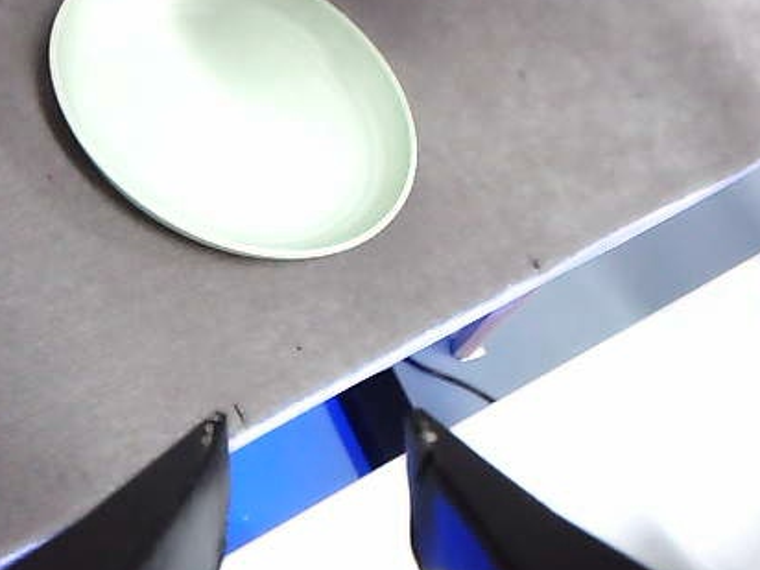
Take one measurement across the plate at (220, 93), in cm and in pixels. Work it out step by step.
Real size ≈ 19.9 cm
Opposite edges: (58, 16), (408, 191)
Size in the image = √((408 − 58)² + (191 − 16)²) = 391 px
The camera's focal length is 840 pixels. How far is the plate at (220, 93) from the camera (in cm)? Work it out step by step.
Depth = focal length × real size ÷ size in the image = 840 × 19.9 ÷ 391 = 42.8 cm
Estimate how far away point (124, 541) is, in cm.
9.0
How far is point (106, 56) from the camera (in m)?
0.43
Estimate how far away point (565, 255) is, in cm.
51.5
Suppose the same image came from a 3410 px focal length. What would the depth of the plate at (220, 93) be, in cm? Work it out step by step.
Depth = focal length × real size ÷ size in the image = 3410 × 19.9 ÷ 391 = 173.6 cm
